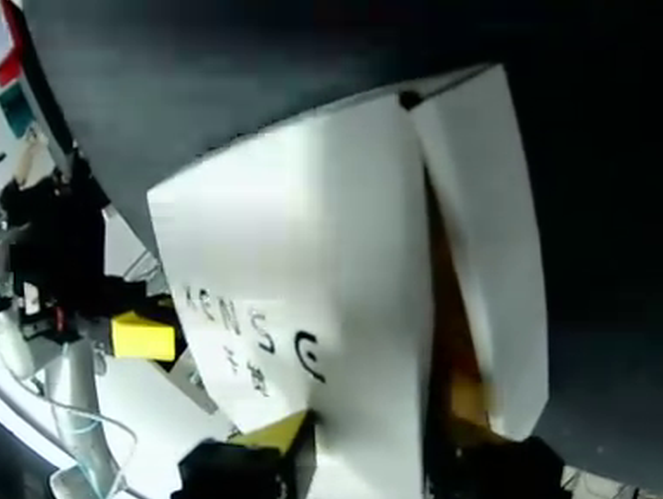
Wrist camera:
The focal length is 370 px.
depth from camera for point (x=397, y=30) 3.3 in
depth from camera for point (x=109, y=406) 103.9 in
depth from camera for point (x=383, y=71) 3.7 in
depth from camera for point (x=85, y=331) 8.6 in
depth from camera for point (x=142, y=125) 10.0 in
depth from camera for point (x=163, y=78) 7.2 in
